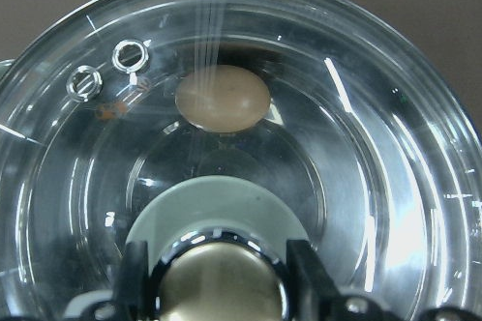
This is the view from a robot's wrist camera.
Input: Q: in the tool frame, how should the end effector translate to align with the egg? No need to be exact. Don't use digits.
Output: twelve millimetres to the right, then fifty-one millimetres up
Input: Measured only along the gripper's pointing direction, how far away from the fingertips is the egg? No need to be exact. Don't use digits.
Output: one hundred twenty-five millimetres
